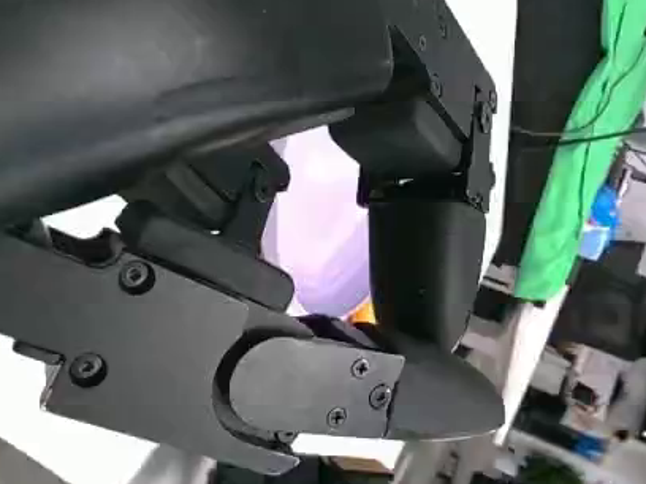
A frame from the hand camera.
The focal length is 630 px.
the spot at x=358, y=238 z-depth: 426 mm
depth of the spot at x=315, y=181: 359 mm
the spot at x=315, y=181 / the spot at x=64, y=421 distance: 178 mm
the spot at x=510, y=206 distance to camera: 827 mm
proximity winner the spot at x=132, y=461 vs the spot at x=510, y=326: The spot at x=132, y=461
